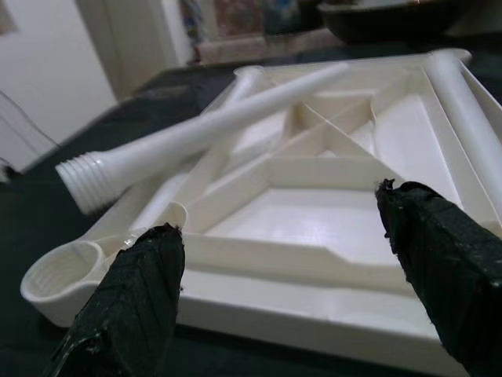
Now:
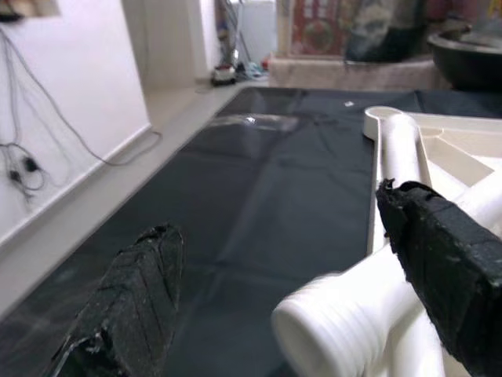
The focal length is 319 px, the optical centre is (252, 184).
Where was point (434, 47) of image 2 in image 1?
[321, 12]
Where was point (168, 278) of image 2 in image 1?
on the gripper
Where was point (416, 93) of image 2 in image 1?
[304, 53]
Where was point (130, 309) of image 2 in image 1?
on the gripper
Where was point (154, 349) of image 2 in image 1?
on the gripper
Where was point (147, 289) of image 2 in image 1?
on the gripper
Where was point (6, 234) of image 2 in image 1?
out of view
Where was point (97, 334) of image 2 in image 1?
on the gripper
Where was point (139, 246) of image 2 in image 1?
on the gripper
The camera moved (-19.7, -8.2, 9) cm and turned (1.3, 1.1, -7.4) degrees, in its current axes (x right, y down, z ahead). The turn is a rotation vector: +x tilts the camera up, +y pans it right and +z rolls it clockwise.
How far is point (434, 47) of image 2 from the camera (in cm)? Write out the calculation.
Match in image 1: (321, 12)
Lens distortion: small
With the camera's turn undone = (321, 12) rotated by (-1.3, -1.1, 7.4) degrees = (335, 32)
Disparity in x = 335 - 434 = -99 px
Pixels from centre = 335 - 252 = 83 px
Depth = (focal length · move right - pixels from centre · move ahead) / disparity = (319 · (-19.7) - 83 · 9) / (-99) = (-6284.3 - 747) / (-99) = -7031.3 / (-99) = 71.0 cm
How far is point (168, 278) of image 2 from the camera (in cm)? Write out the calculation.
Match in image 1: it moves with the camera, so can't triangulate
Estimated depth ≈ 8.8 cm
